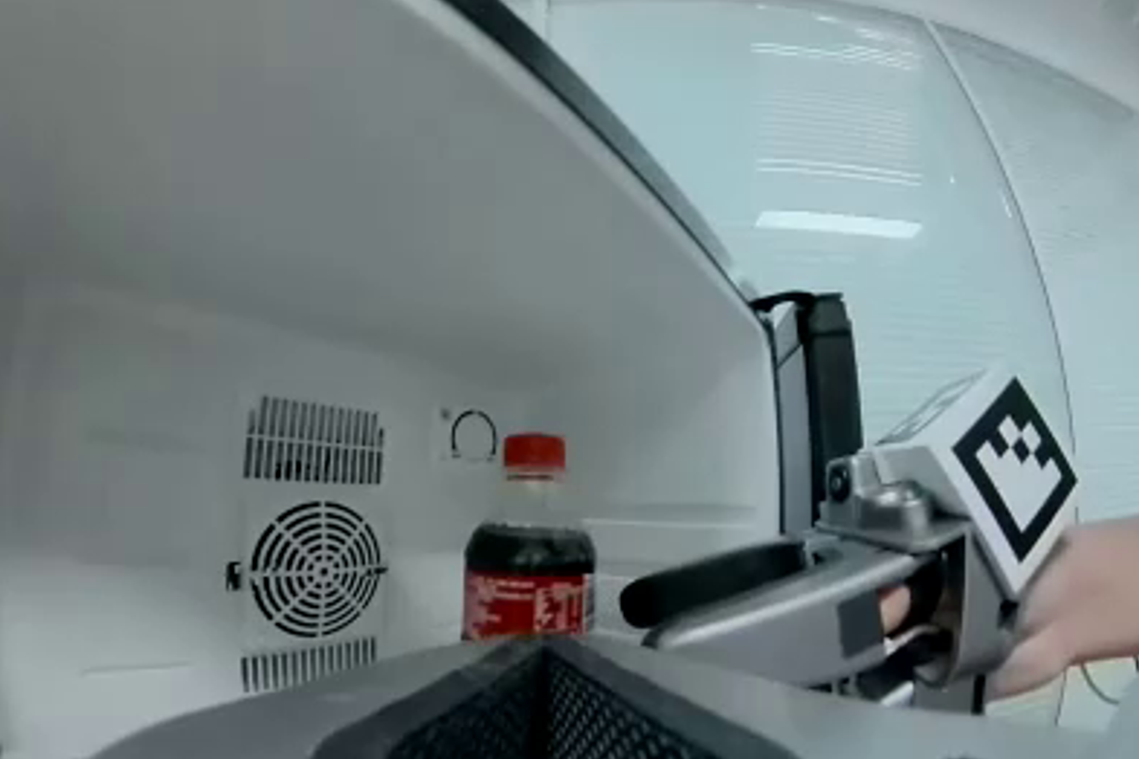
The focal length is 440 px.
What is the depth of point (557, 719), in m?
0.096
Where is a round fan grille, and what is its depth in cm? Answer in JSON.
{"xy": [308, 563], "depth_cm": 22.7}
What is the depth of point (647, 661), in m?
0.093
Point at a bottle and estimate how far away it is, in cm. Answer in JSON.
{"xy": [526, 554], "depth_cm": 18.4}
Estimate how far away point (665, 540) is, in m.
0.279
